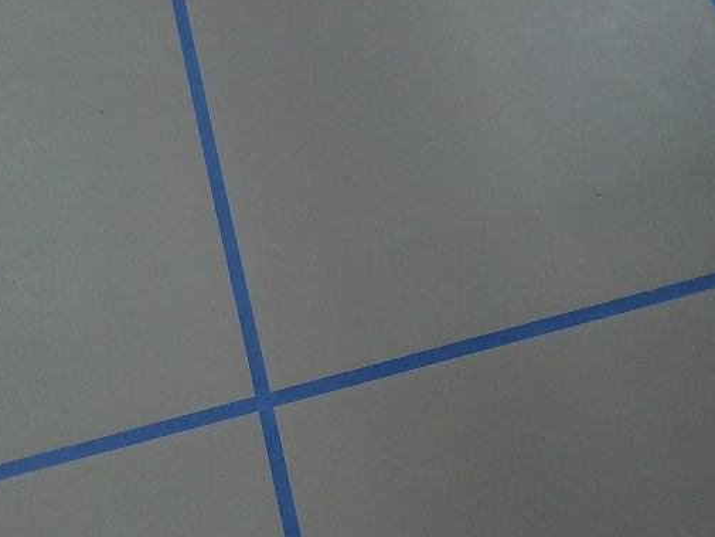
### If I'm looking through this camera, how far away is the surface at (7, 53)?
52.7 centimetres

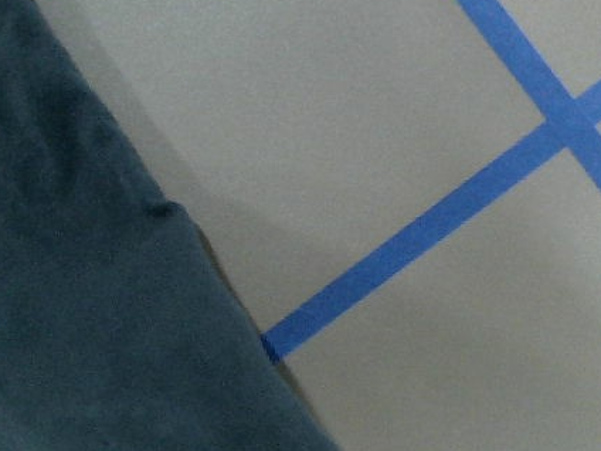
### If I'm looking through this camera, how far away is the surface at (510, 409)?
20.0 centimetres

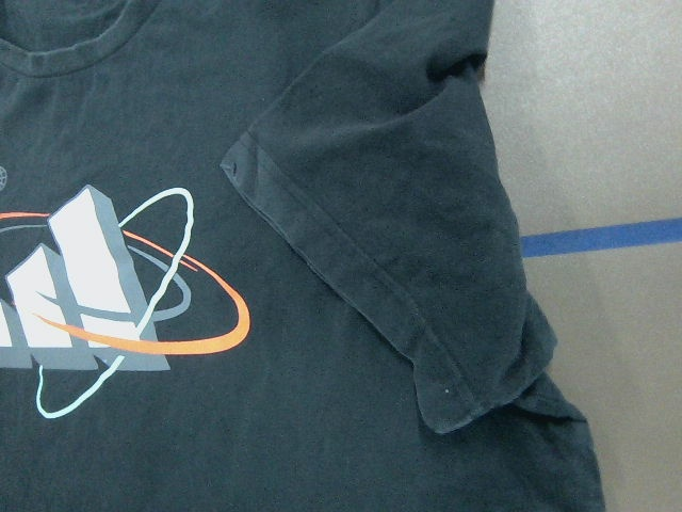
### If I'm looking through this camera, how far away is the surface at (567, 421)?
20.9 centimetres

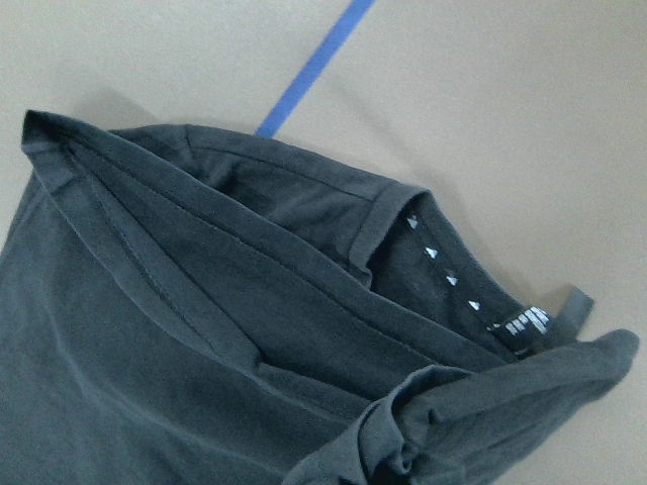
### If I'm looking through this camera, how far away is the surface at (21, 362)?
31.5 centimetres

